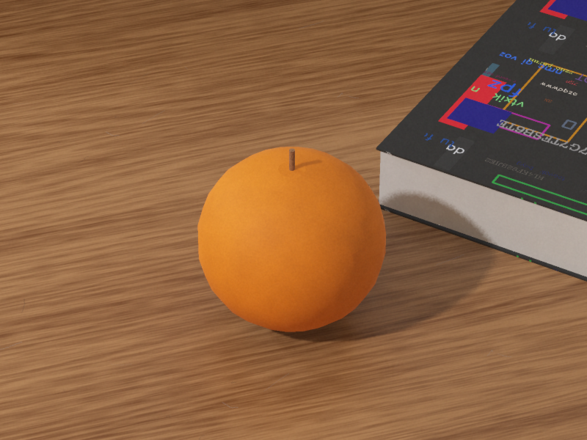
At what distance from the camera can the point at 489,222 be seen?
1068mm

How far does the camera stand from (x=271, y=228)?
97.6 cm

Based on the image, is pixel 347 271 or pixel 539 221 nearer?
pixel 347 271

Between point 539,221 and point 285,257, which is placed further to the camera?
point 539,221

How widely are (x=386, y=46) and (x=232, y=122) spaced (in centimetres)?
10.6

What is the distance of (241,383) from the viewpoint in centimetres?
99.8

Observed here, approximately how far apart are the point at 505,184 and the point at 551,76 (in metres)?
0.092

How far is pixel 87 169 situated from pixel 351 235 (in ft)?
0.617

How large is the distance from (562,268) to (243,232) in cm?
16.6

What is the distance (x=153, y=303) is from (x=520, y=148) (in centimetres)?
18.7

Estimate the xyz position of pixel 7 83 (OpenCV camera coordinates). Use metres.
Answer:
(-0.146, -0.070, 1.179)

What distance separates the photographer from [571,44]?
3.763 feet

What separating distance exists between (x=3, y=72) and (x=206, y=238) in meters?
0.236

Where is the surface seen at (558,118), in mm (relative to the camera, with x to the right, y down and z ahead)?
(126, -48, 1096)

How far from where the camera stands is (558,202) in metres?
1.044

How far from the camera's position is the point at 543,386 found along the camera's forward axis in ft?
3.272

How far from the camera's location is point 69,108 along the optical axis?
1.161 m

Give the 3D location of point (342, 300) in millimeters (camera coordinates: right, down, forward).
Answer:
(21, 35, 993)

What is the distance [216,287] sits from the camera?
1.002m

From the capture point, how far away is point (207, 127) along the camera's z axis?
1.149 m

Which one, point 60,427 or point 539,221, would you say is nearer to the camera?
point 60,427
